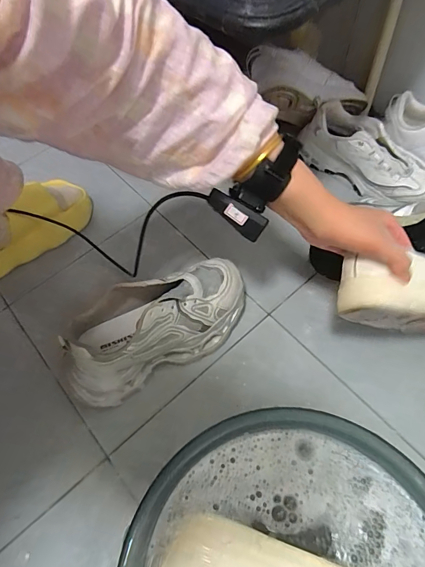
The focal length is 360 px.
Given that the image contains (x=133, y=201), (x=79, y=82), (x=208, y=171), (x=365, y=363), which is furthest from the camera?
(x=133, y=201)

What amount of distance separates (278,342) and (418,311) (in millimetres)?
204

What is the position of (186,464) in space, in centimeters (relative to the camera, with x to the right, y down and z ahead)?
(-2.6, 18.7, 37.7)

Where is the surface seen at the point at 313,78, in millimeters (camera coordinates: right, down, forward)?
(182, -370, 659)

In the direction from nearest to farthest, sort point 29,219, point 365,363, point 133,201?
point 365,363
point 29,219
point 133,201

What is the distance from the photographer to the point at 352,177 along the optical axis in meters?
0.668

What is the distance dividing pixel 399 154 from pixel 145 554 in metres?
0.688

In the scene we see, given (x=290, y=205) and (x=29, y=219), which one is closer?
(x=290, y=205)

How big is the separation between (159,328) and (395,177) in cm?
47.0

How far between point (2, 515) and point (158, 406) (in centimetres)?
22.7

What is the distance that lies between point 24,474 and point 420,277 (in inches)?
21.62

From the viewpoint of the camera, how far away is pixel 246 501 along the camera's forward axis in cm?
36.2

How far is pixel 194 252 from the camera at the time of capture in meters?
0.650

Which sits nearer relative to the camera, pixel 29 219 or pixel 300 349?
pixel 300 349

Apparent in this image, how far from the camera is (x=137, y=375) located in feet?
1.648

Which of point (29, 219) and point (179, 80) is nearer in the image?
point (179, 80)

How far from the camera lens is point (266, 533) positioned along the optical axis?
349 mm

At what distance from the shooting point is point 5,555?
43.3 cm

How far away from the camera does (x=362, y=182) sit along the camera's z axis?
2.137 ft

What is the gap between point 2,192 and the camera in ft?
1.314

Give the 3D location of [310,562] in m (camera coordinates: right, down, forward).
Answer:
(0.090, 0.256, 0.334)

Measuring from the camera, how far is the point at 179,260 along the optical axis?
0.650 metres

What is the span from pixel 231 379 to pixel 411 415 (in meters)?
0.242
